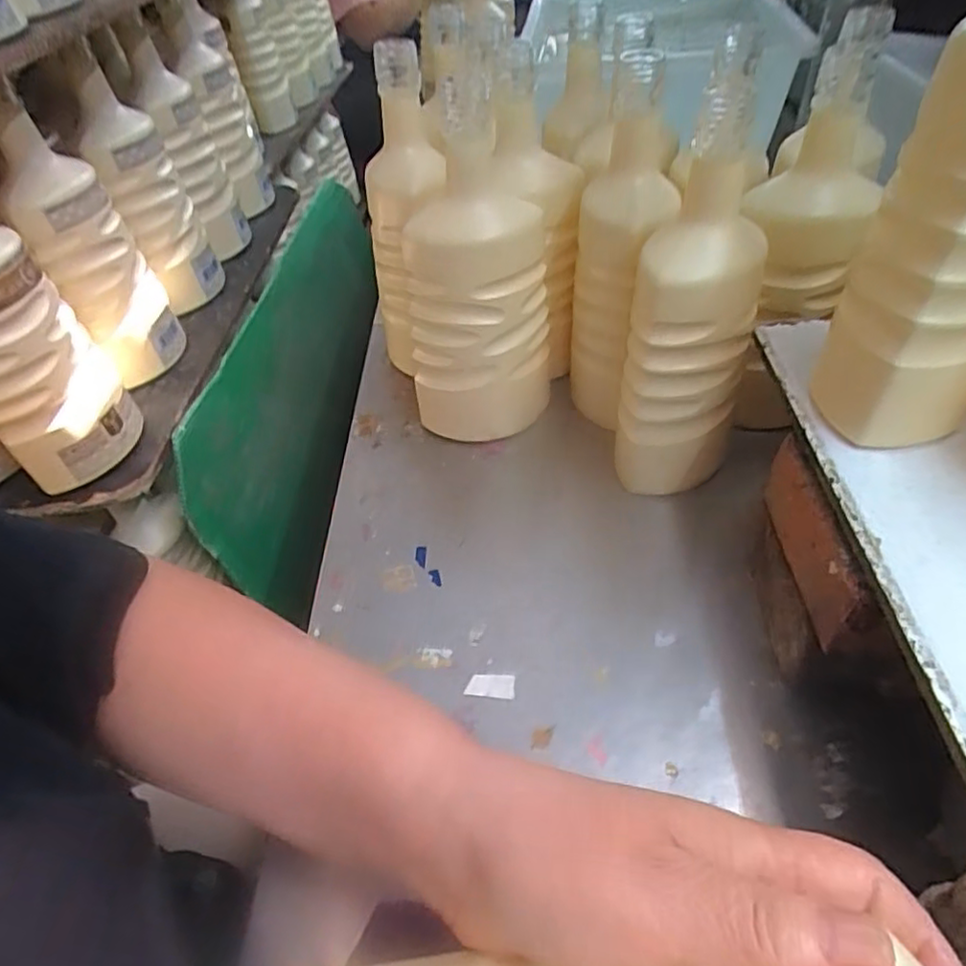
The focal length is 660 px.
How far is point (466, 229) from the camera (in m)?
0.43
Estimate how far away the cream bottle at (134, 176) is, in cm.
61.7
